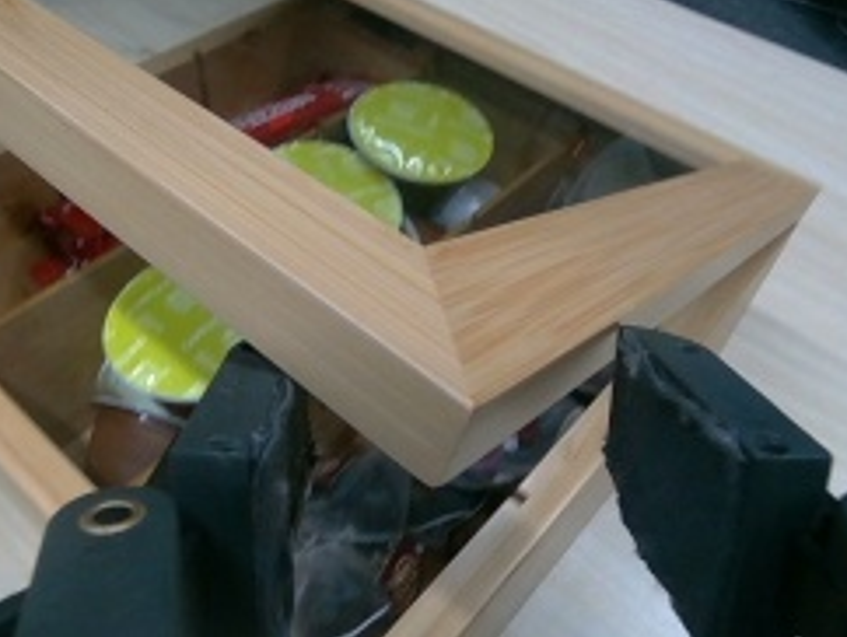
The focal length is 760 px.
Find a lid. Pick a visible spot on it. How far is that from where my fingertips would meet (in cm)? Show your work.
Where the fingertips would meet: pixel (454, 376), depth ≈ 11.2 cm
Lid: pixel (418, 131), depth ≈ 27.7 cm
Forward = object depth − fingertip depth = 27.7 − 11.2 = 16.5 cm
Right of the fingertips ≈ 0.0 cm
Down from the fingertips ≈ -7.9 cm
Straight-line distance = √(forward² + right² + down²) = √(16.5² + 0.0² + (-7.9)²) = 18.3 cm
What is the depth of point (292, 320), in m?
0.09
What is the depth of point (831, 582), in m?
0.07
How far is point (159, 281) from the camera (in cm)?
21.3
